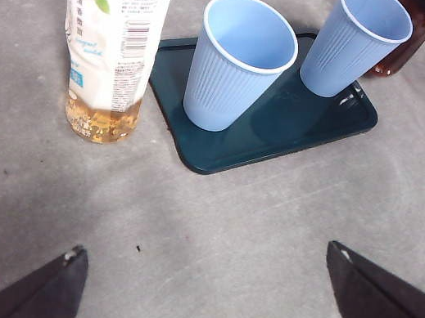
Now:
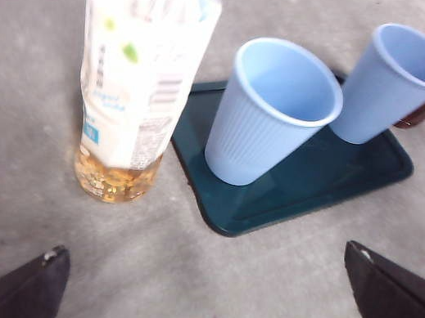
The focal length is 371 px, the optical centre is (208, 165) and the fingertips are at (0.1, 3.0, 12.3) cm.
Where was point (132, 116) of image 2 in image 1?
[109, 60]
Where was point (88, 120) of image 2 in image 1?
[73, 66]
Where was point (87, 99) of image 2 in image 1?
[70, 46]
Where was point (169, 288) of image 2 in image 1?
[148, 212]
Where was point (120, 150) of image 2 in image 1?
[102, 93]
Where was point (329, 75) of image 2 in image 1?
[288, 28]
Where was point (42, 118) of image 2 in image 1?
[37, 69]
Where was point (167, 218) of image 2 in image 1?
[148, 157]
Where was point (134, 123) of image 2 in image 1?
[111, 66]
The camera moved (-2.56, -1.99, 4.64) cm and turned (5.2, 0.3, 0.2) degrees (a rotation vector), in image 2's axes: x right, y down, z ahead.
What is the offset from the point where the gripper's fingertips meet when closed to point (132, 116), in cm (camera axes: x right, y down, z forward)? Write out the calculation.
Match in image 1: (109, 60)
Lens distortion: small
With the camera's turn undone = (109, 60) rotated by (-5.2, -0.3, -0.2) degrees = (109, 96)
Parallax in x = 109 - 132 = -23 px
Pixels from centre = 109 - 208 = -99 px
Depth = (focal length · move right - pixels from centre · move ahead) / parallax = (371 · (-2.56) - (-99) · 4.64) / (-23) = (-949.76 - (-459.36)) / (-23) = -490.4 / (-23) = 21.3 cm
Right of the camera = (x - centre x) · depth / focal length = (132 - 208) · 21.3 / 371 = -4.4 cm
Down from the camera = (y - centre y) · depth / focal length = (116 - 165) · 21.3 / 371 = -2.8 cm
From the fingertips = (right, down, depth) - fingertips = (-4.4, -2.8, 21.3) - (0.1, 3.0, 12.3) = (-4.5, -5.8, 9.0) cm
Between the fingers? no
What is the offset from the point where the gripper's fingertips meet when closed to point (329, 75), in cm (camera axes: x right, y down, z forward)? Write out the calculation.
Match in image 1: (288, 28)
Lens distortion: small
With the camera's turn undone = (288, 28) rotated by (-5.2, -0.3, -0.2) degrees = (283, 65)
Parallax in x = 283 - 329 = -46 px
Pixels from centre = 283 - 208 = 75 px
Depth = (focal length · move right - pixels from centre · move ahead) / parallax = (371 · (-2.56) - 75 · 4.64) / (-46) = (-949.76 - 348) / (-46) = -1297.76 / (-46) = 28.2 cm
Right of the camera = (x - centre x) · depth / focal length = (329 - 208) · 28.2 / 371 = 9.2 cm
Down from the camera = (y - centre y) · depth / focal length = (75 - 165) · 28.2 / 371 = -6.8 cm
From the fingertips = (right, down, depth) - fingertips = (9.2, -6.8, 28.2) - (0.1, 3.0, 12.3) = (9.1, -9.8, 15.9) cm
Between the fingers? no
